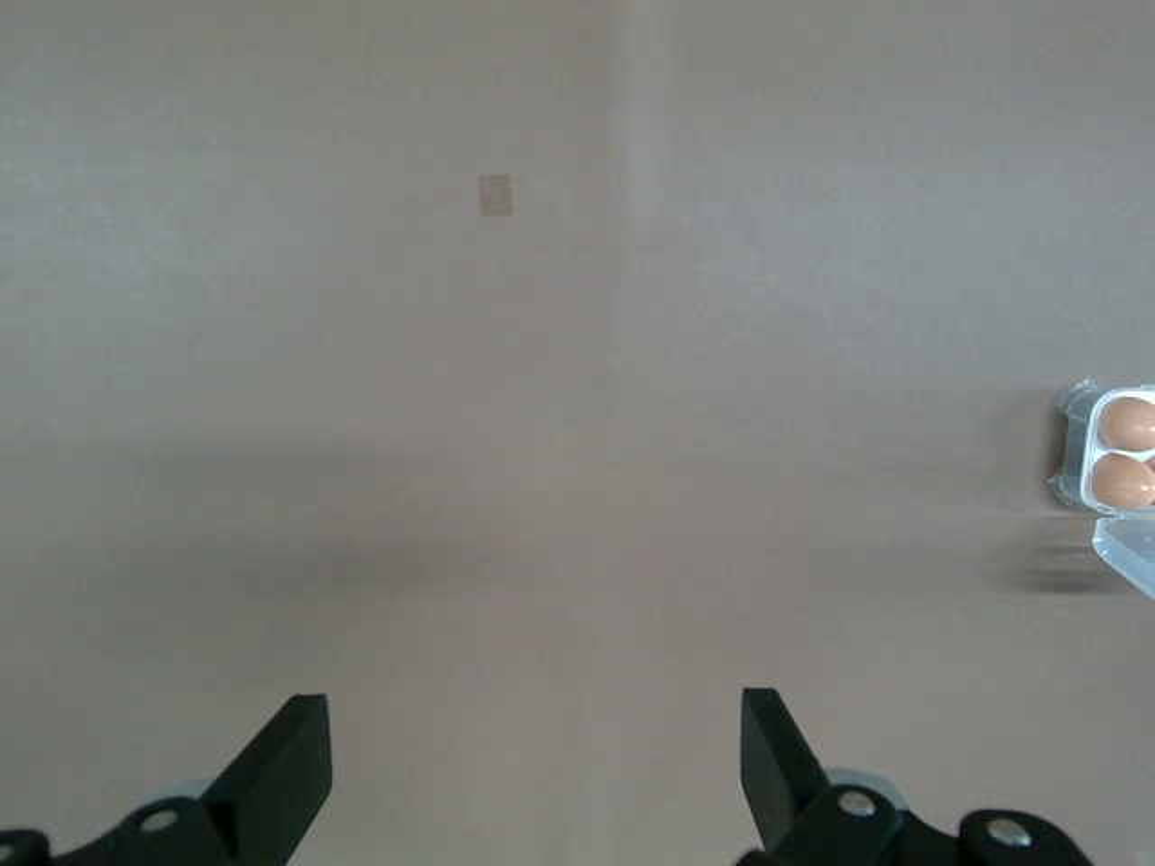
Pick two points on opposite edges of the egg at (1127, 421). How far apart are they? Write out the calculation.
True size ~ 4.0 cm
Edge pixels: (1127, 397), (1127, 450)
Apparent size = 450 - 397 = 53 px
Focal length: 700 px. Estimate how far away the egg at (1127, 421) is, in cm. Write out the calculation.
Distance = focal length * true size / apparent size = 700 * 4.0 / 53 = 52.8 cm
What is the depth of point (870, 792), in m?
0.109
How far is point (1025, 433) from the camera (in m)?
0.572
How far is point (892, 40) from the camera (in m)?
0.518
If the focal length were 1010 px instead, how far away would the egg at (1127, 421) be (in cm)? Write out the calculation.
Distance = focal length * true size / apparent size = 1010 * 4.0 / 53 = 76.2 cm
